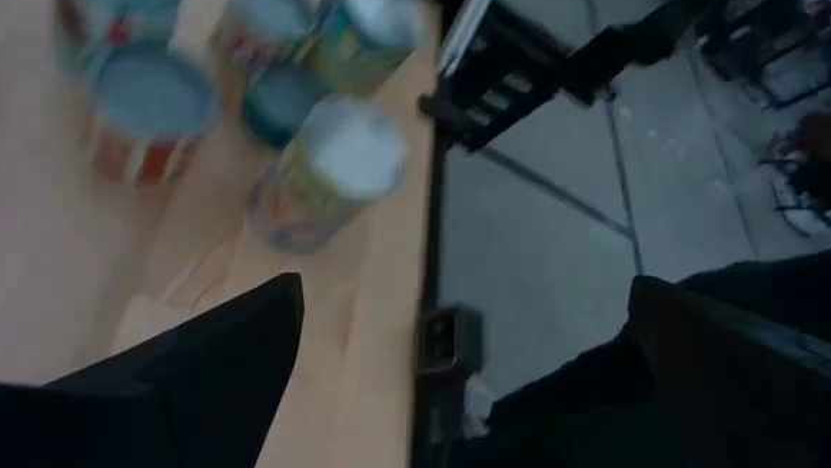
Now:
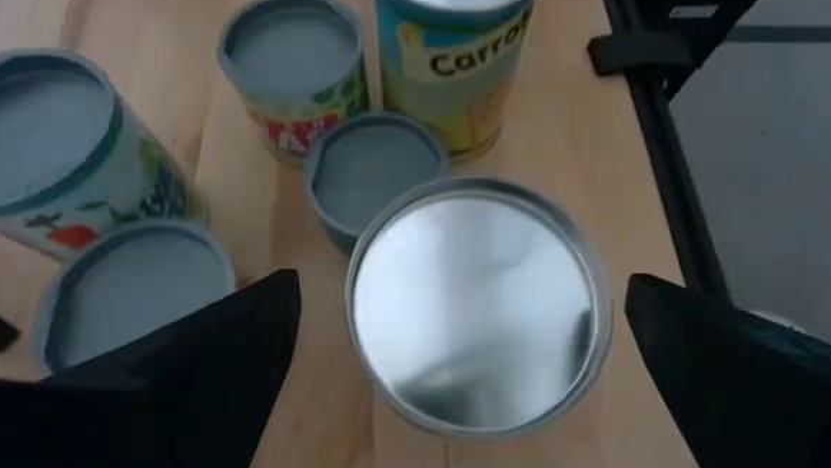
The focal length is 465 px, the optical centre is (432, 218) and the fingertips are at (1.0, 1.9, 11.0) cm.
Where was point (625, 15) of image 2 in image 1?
[443, 92]
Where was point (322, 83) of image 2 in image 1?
[288, 33]
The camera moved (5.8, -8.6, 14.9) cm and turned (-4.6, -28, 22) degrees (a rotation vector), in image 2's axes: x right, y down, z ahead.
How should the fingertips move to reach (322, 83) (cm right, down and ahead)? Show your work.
Match in image 1: (288, 33)
Lens distortion: small
With the camera's turn undone = (288, 33) rotated by (4.6, 28, -22) degrees = (450, 25)
Shift in x = 450 - 322 = 128 px
Pixels from centre = 450 - 432 = 18 px
Depth = (focal length * move right - pixels from centre * move ahead) / shift = (465 * 5.8 - 18 * 14.9) / 128 = (2697 - 268.2) / 128 = 2428.8 / 128 = 19.0 cm
Right of the camera = (x - centre x) * depth / focal length = (322 - 432) * 19.0 / 465 = -4.5 cm
Down from the camera = (y - centre y) * depth / focal length = (83 - 218) * 19.0 / 465 = -5.5 cm
From the fingertips = (right, down, depth) - fingertips = (-4.5, -5.5, 19.0) - (1.0, 1.9, 11.0) = (-5.5, -7.4, 8.0) cm
Is that point where the fingertips would close? no
